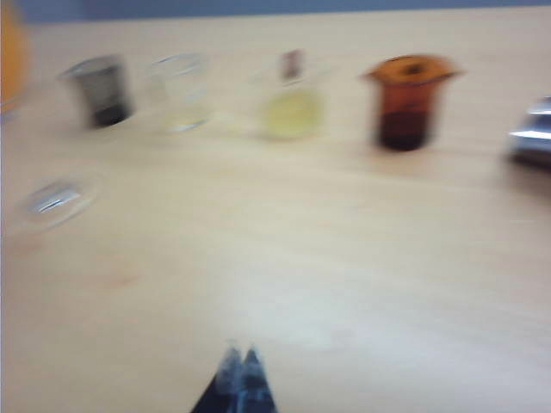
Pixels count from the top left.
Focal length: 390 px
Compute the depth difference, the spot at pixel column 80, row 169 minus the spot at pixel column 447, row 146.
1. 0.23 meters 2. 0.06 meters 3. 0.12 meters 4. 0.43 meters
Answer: 2. 0.06 meters
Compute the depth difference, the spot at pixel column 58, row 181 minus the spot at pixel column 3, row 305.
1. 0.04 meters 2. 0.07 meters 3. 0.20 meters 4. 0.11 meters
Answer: 4. 0.11 meters
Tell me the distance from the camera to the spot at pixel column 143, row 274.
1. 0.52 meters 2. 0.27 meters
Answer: 2. 0.27 meters
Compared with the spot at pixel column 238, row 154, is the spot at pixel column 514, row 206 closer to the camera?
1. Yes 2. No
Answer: 1. Yes
